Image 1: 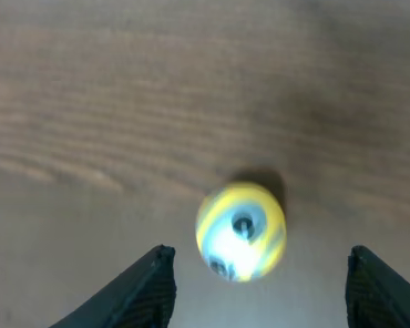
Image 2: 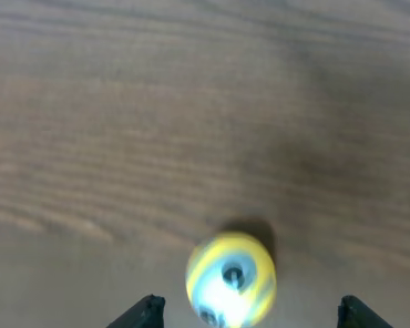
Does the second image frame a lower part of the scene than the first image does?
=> no
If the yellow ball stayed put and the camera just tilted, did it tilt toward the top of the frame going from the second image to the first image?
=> no
